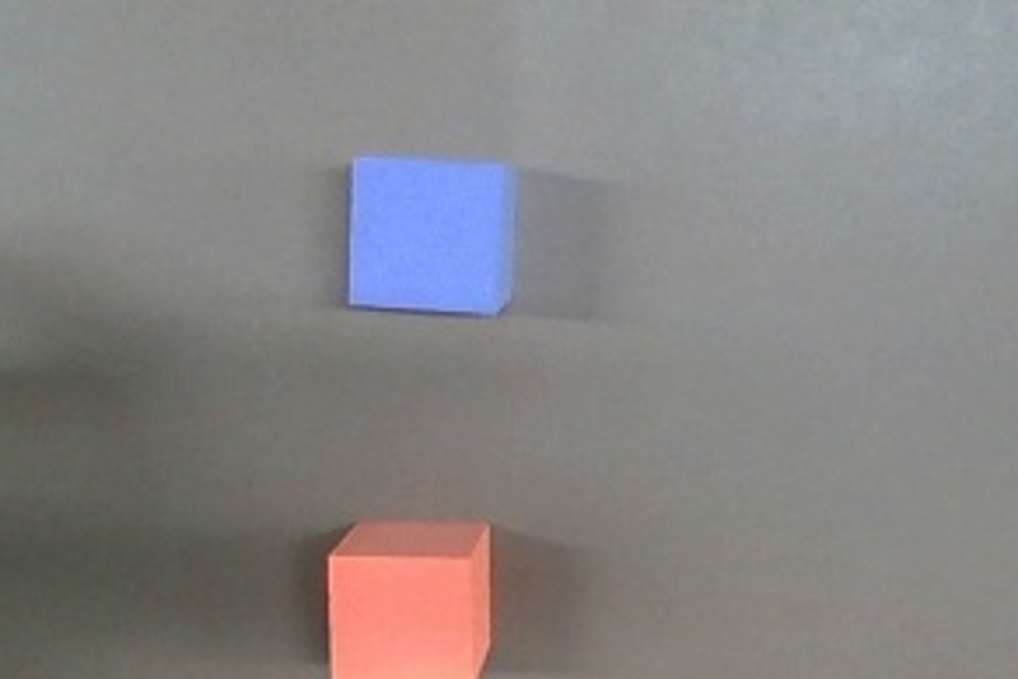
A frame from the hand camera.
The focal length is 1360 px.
For the blue block near (435,222), is its width over 4 centimeters? Reply YES or NO.
Answer: YES.
What's the depth of the blue block near (435,222) in this frame in centimeters?
Answer: Roughly 54.5 centimeters.
